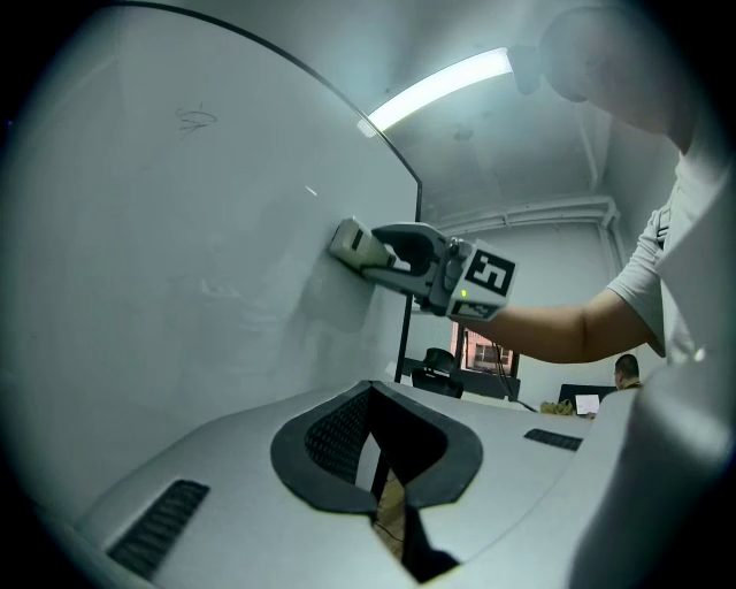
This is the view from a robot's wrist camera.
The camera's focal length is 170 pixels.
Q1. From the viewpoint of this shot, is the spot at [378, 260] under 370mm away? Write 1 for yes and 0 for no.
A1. 1

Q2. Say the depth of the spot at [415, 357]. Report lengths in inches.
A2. 96.2in from the camera.

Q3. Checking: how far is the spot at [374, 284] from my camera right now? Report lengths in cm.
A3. Its depth is about 30.5cm.

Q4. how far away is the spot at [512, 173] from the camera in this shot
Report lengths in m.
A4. The depth is 1.469m.

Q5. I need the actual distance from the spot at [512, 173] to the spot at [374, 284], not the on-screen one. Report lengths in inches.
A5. Looks like 99.8in.

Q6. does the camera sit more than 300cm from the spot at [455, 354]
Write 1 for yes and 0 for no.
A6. 0

